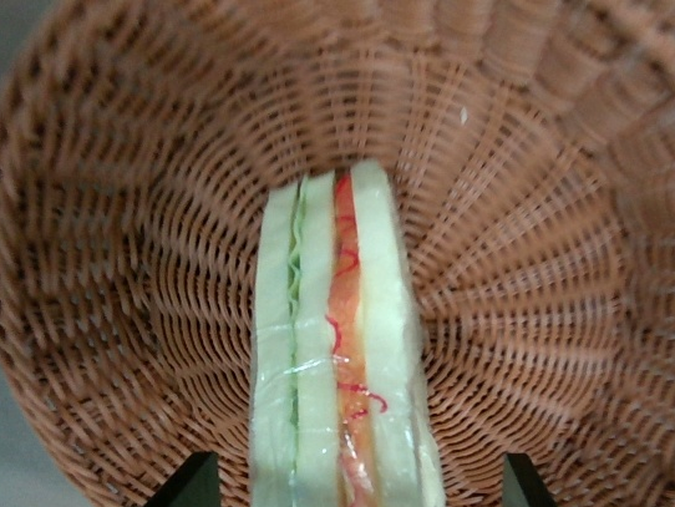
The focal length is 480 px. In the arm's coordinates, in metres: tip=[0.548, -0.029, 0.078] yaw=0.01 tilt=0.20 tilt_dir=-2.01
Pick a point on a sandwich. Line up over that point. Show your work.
Sandwich: at (341, 411)
Going straight down, the gripper lands at: (364, 460)
Error right in the picture ~ -0.004 m
Error up in the picture ~ 0.028 m
Picture right, in the arm's axes = (cos(yaw), sin(yaw)) = (cos(0.01), sin(0.01)) = (1.000, 0.010)
Picture up, in the arm's axes = (-sin(yaw), cos(yaw)) = (-0.010, 1.000)
Move = error right * picture right + error up * picture up = -0.004 * (1.000, 0.010) + 0.028 * (-0.010, 1.000) = (-0.004, 0.028) m
Target = tip + move = (0.548, -0.029) + (-0.004, 0.028) = (0.544, -0.001) m
Distance to move = sqrt((-0.004)**2 + 0.028**2) = 0.028 m
Already lined up (within 0.02 m)? 0.028 >= 0.02, so no
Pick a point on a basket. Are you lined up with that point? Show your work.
Basket: at (597, 313)
Going straight down, the gripper lands at: (364, 460)
Error right in the picture ~ 0.091 m
Error up in the picture ~ 0.031 m
Picture right, in the arm's axes = (cos(yaw), sin(yaw)) = (cos(0.01), sin(0.01)) = (1.000, 0.010)
Picture up, in the arm's axes = (-sin(yaw), cos(yaw)) = (-0.010, 1.000)
Move = error right * picture right + error up * picture up = 0.091 * (1.000, 0.010) + 0.031 * (-0.010, 1.000) = (0.091, 0.032) m
Target = tip + move = (0.548, -0.029) + (0.091, 0.032) = (0.639, 0.003) m
Distance to move = sqrt(0.091**2 + 0.032**2) = 0.096 m
Lined up (within 0.02 m)? 0.096 >= 0.02, so no
